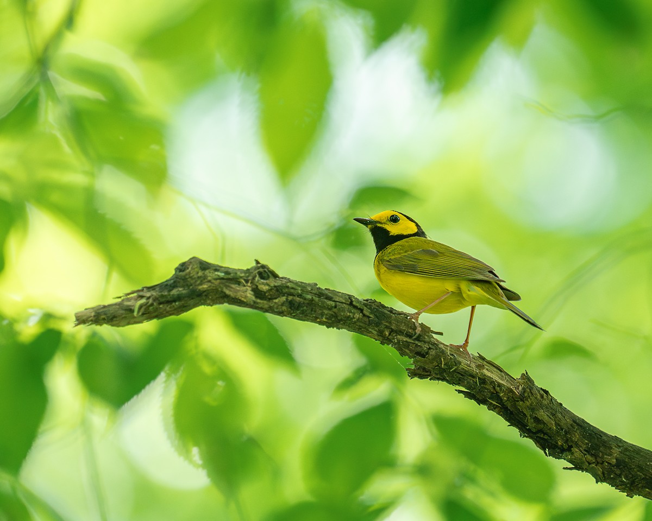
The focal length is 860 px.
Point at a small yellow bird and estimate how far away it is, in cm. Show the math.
Location: (433, 271)
Endpoints: (353, 219), (542, 329)
Size in the image = √((542 - 353)² + (329 - 219)²) = 219 px
Actual size ≈ 12.3 cm
Distance from the camera = focal length · actual size / size in the image = 860 · 12.3 / 219 = 48.3 cm
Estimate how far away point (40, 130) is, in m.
0.400
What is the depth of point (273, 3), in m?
0.386
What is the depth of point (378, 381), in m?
0.381
